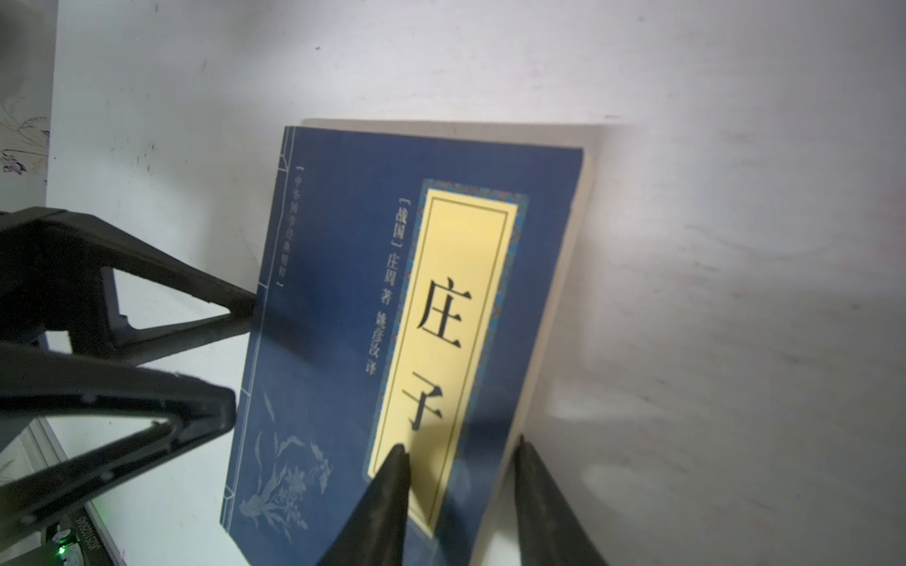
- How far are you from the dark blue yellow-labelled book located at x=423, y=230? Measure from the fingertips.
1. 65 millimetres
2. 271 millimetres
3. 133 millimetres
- 1
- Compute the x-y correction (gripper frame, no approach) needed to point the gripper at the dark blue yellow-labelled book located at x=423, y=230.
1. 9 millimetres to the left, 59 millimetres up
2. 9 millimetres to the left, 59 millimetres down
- 1
